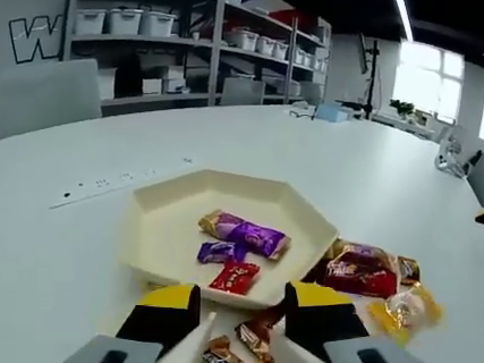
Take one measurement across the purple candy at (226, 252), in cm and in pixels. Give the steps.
True span ≈ 4.3 cm
Endpoints: (198, 252), (246, 252)
Span in the image = 246 - 198 = 48 px
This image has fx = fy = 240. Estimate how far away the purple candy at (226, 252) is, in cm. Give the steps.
Distance from the camera = focal length * true span / span in the image = 240 * 4.3 / 48 = 21.5 cm
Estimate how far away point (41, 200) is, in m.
0.255
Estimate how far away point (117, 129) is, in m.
0.623
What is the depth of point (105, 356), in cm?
4.8
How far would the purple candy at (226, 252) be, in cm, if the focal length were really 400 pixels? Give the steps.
Distance from the camera = focal length * true span / span in the image = 400 * 4.3 / 48 = 35.8 cm
